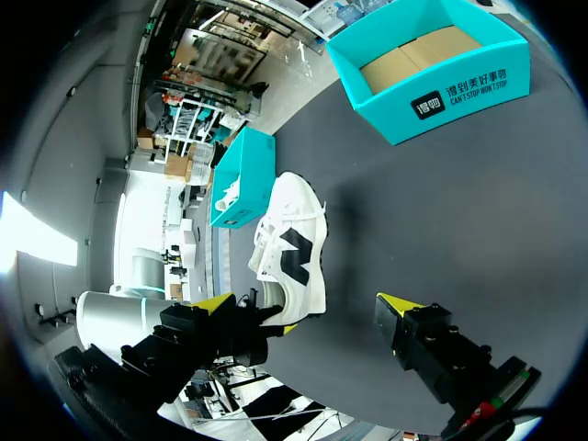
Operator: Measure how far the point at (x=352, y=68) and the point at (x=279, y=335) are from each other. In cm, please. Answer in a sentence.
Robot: From the point at (x=352, y=68) to the point at (x=279, y=335) it is 62.9 centimetres.
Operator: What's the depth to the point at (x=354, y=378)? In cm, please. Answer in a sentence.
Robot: The image puts the point at (x=354, y=378) at a depth of 34.5 centimetres.
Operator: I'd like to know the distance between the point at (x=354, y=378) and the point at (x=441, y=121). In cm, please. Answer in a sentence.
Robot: The point at (x=354, y=378) and the point at (x=441, y=121) sit about 57.8 centimetres from each other.
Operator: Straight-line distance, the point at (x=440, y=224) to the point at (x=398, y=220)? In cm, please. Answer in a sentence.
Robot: Measured point to point, the point at (x=440, y=224) and the point at (x=398, y=220) are 8.4 centimetres apart.
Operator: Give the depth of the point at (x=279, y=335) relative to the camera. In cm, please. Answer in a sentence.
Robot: The distance from the camera to the point at (x=279, y=335) comes out to 32.7 centimetres.
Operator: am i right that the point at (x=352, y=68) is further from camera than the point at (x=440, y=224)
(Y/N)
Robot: Y.
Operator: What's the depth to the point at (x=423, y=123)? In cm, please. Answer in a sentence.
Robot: In this image, the depth of the point at (x=423, y=123) is roughly 26.6 centimetres.
